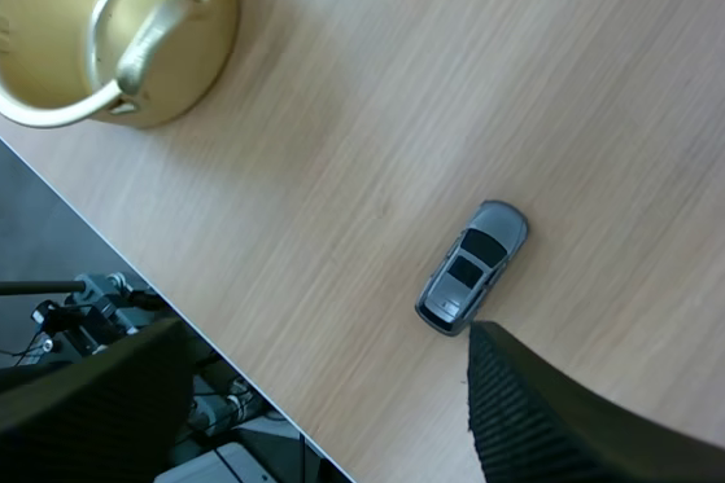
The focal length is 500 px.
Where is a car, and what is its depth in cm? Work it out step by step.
Position in the image: (496, 231)
Opposite edges: (432, 326), (512, 207)
Span in the image = sqrt((512 - 432)^2 + (326 - 207)^2) = 143 px
Physical span: about 6.6 cm
Distance from the camera = focal length * physical span / span in the image = 500 * 6.6 / 143 = 23.1 cm
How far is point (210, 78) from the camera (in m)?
0.309
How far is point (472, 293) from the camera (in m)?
0.224
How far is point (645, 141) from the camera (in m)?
0.229
